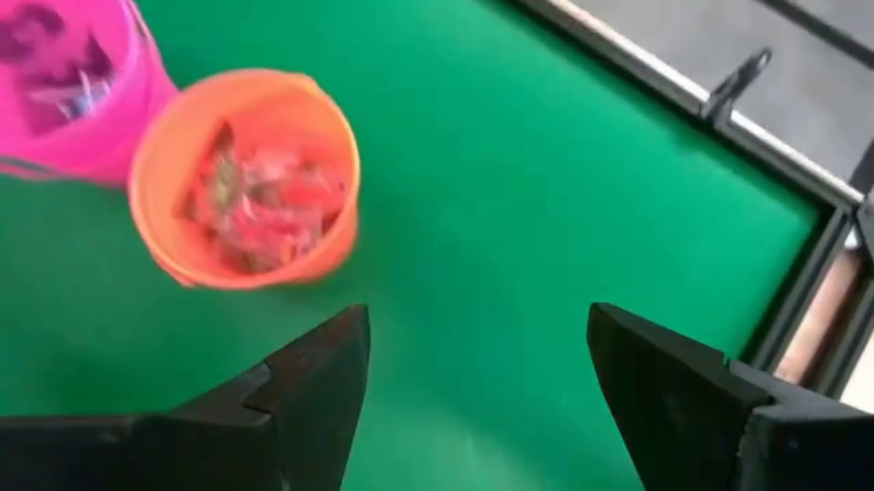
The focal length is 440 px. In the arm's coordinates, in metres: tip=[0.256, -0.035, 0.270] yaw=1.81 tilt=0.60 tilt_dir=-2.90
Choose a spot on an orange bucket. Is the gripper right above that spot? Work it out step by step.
Orange bucket: at (277, 102)
Where the gripper would land: (454, 346)
Gap right in the picture ≈ -0.132 m
Gap up in the picture ≈ 0.170 m
Picture right, in the arm's axes = (cos(yaw), sin(yaw)) = (cos(1.81), sin(1.81)) = (-0.237, 0.972)
Picture up, in the arm's axes = (-sin(yaw), cos(yaw)) = (-0.972, -0.237)
Move = gap right × picture right + gap up × picture up = -0.132 × (-0.237, 0.972) + 0.170 × (-0.972, -0.237) = (-0.134, -0.169) m
New position = tip + move = (0.256, -0.035) + (-0.134, -0.169) = (0.122, -0.204) m
Length of the move = √((-0.134)² + (-0.169)²) = 0.216 m
Lined up (within 0.02 m)? 0.216 ≥ 0.02, so no
